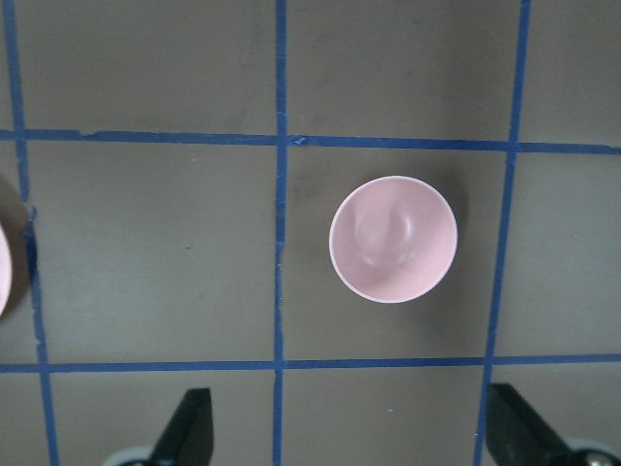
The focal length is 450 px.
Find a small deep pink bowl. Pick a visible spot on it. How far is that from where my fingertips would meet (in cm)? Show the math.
Where the fingertips would meet: pixel (345, 396), depth ≈ 16.0 cm
Small deep pink bowl: pixel (393, 240), depth ≈ 46.4 cm
Forward = object depth − fingertip depth = 46.4 − 16.0 = 30.4 cm
Right of the fingertips ≈ 7.2 cm
Down from the fingertips ≈ -5.2 cm
Straight-line distance = √(forward² + right² + down²) = √(30.4² + 7.2² + (-5.2)²) = 31.7 cm
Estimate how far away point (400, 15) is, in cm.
42.1
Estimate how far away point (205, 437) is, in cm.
13.7
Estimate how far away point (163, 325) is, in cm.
46.4
